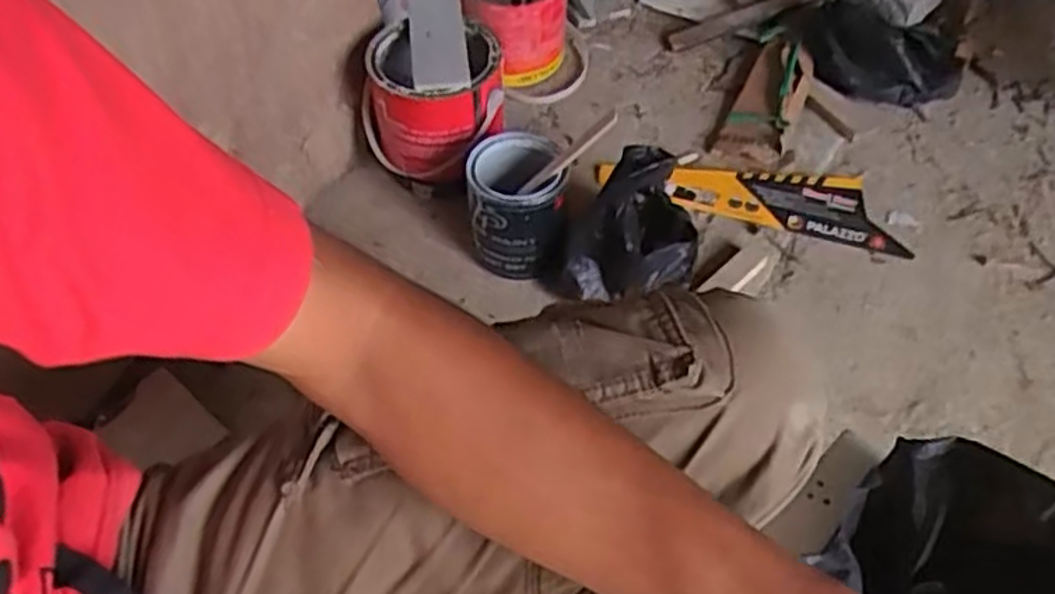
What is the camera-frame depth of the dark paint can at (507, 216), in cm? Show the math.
Edge pixels: (516, 130), (516, 280)
Actual span across the line of sight ≈ 16.4 cm
Span in the image = 280 − 130 = 150 px
Focal length ≈ 860 px
Depth = focal length × actual span ÷ span in the image = 860 × 16.4 ÷ 150 = 94.0 cm
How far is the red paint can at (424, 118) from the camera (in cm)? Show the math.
Edge pixels: (406, 19), (406, 177)
Actual span across the line of sight ≈ 18.4 cm
Span in the image = 177 − 19 = 158 px
Depth = focal length × actual span ÷ span in the image = 860 × 18.4 ÷ 158 = 100.2 cm
